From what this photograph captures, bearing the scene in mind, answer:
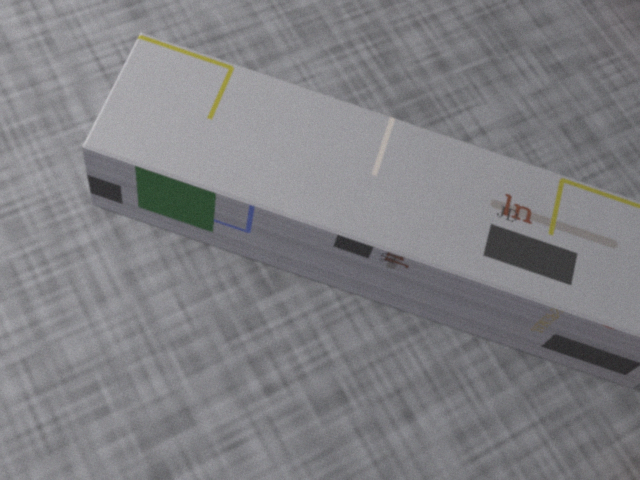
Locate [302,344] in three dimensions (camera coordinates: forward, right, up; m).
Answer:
(0.287, -0.006, -0.033)

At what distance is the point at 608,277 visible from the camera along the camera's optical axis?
270 millimetres

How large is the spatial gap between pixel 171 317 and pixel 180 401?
0.089 feet

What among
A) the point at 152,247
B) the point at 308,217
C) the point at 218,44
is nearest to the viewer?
the point at 308,217

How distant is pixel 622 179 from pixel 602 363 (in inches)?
3.10

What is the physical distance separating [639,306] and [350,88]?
0.422ft

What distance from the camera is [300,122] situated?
27.8cm

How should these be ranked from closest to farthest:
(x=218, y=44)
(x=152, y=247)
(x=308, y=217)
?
(x=308, y=217) < (x=152, y=247) < (x=218, y=44)

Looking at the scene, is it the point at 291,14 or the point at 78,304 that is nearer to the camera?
the point at 78,304

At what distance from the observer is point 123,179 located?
0.902 ft

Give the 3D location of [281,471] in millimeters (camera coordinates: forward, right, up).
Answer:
(269, -11, -68)

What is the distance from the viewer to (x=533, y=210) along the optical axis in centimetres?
27.6

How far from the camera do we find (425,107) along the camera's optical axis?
13.11 inches

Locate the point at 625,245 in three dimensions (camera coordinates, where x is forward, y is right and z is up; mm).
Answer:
(276, 92, -2)

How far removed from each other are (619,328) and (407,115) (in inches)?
4.39

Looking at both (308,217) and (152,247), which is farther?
(152,247)

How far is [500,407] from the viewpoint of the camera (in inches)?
11.32

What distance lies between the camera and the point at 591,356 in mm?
284

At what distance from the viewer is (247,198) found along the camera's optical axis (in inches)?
10.41

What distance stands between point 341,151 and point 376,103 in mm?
61

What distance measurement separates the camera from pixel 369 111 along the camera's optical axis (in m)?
0.283

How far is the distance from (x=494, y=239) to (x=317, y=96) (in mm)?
70
